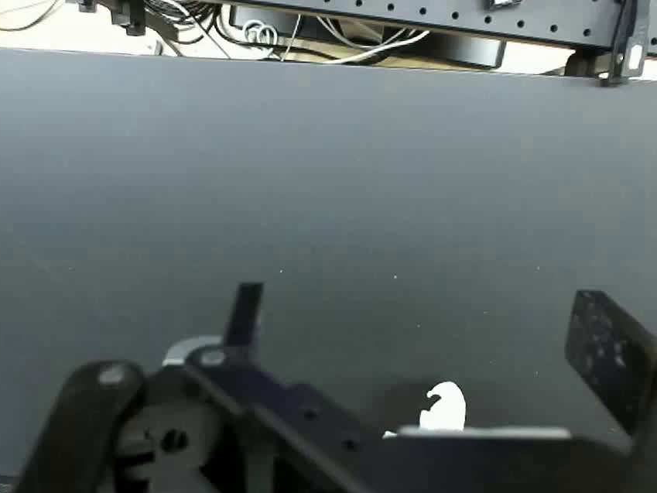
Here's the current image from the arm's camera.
depth check: pixel x=631, y=44 beyond pixel x=163, y=19?
No
What is the distance between pixel x=163, y=19 and pixel x=631, y=44, measured point to point? Use centimetres. Round it.
48
110 cm — is pixel x=337, y=135 closer than that to the camera?
Yes
depth of pixel x=382, y=159
Use centimetres. Round it.
57
